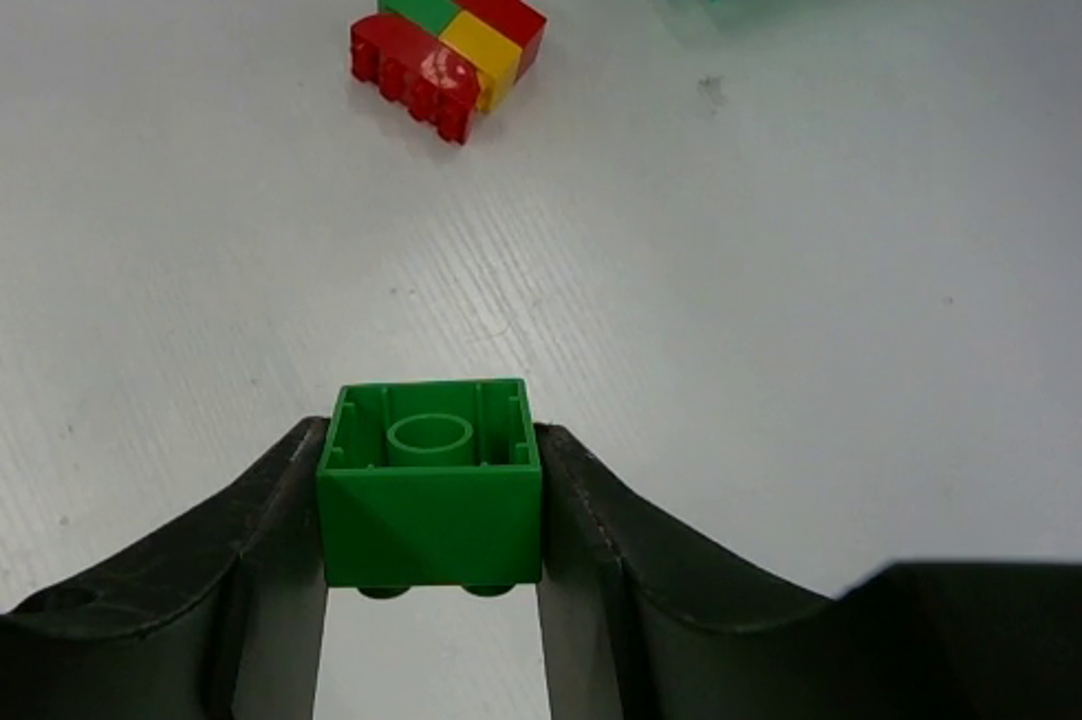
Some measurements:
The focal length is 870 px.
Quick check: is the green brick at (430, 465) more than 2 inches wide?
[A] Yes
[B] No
B
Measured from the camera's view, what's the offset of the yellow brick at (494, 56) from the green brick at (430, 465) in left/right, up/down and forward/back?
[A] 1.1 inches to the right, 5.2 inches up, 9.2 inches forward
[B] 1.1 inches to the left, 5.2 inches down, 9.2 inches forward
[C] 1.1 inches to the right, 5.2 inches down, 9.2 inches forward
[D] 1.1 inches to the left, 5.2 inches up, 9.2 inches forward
A
